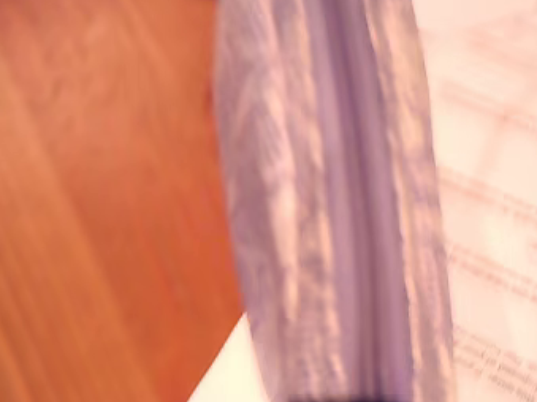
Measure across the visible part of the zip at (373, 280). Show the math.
Real span: about 1.1 cm
Edge pixels: (336, 283), (402, 278)
Span in the image = sqrt((402 - 336)^2 + (283 - 278)^2) = 66 px
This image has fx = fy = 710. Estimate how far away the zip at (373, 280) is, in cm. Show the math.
Distance from the camera = focal length * real span / span in the image = 710 * 1.1 / 66 = 11.8 cm
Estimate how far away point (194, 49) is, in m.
0.264
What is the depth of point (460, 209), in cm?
23.6
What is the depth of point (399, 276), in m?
0.119
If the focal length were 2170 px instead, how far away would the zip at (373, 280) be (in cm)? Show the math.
Distance from the camera = focal length * real span / span in the image = 2170 * 1.1 / 66 = 36.2 cm
